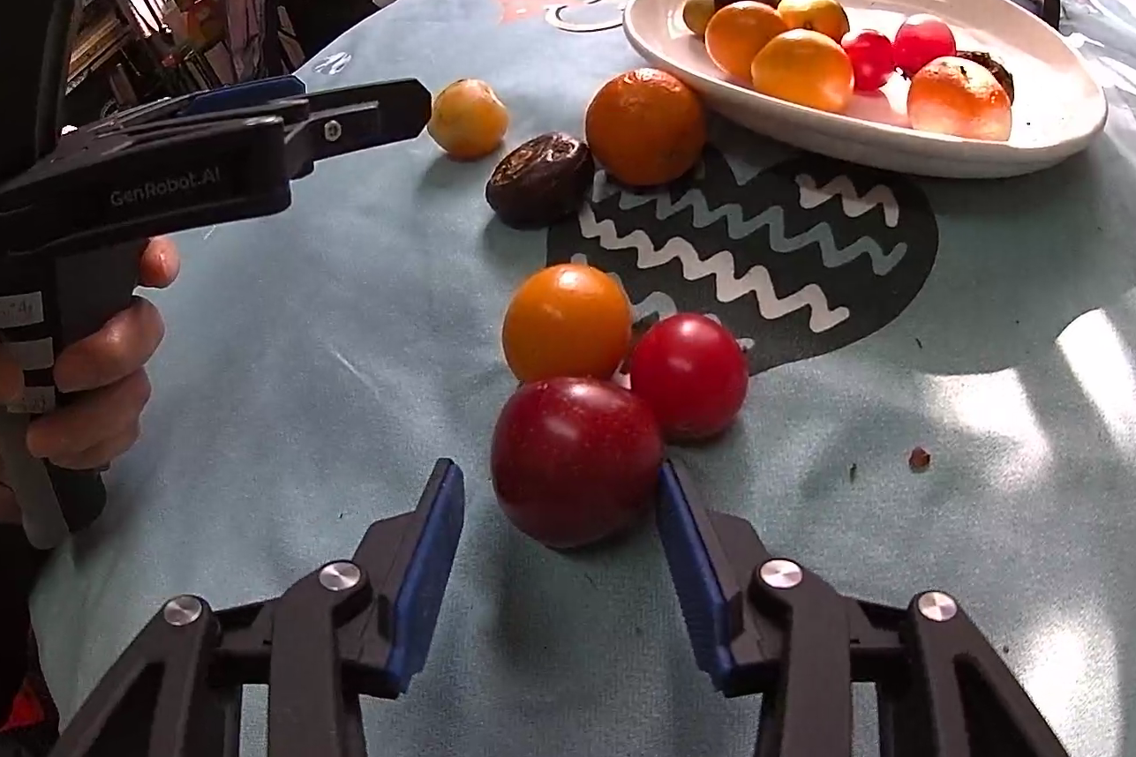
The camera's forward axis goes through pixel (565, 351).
Question: How many mm is the red apple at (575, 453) from the camera along each axis? The axes are x right, y down, z forward; give signed x, y, z.
Answer: (3, 24, 108)

